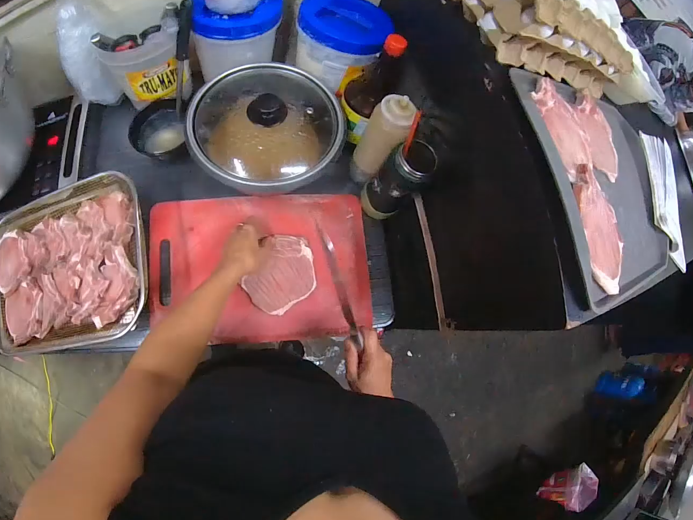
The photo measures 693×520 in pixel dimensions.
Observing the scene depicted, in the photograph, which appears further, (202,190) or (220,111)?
(202,190)

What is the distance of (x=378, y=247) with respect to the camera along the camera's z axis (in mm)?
627

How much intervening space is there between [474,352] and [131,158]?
1.52 m

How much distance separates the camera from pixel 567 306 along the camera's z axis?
0.956ft

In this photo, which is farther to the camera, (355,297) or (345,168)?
(345,168)

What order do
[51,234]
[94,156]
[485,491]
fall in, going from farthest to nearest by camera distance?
[485,491] → [94,156] → [51,234]

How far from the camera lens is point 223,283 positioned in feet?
1.35

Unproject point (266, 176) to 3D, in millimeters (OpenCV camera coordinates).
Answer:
(-119, -131, 487)

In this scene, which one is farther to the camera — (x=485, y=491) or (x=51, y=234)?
(x=485, y=491)

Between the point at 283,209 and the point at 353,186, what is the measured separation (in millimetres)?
167

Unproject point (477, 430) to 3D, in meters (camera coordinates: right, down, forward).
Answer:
(0.719, 0.846, 1.445)

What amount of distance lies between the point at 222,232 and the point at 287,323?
196 millimetres

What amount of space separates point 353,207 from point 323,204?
0.06 m

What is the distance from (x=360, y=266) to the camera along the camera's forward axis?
59.8 centimetres

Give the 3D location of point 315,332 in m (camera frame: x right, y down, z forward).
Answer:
(-0.054, 0.126, 0.566)

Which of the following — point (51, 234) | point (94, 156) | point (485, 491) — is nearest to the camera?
point (51, 234)

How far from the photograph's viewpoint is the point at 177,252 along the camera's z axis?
1.695 ft

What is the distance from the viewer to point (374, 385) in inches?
17.32

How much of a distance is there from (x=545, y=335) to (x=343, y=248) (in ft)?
4.89

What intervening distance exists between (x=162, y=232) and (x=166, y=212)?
0.04m

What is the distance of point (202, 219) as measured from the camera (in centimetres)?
53.6

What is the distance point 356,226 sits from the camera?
0.61m

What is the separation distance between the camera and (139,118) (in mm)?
507
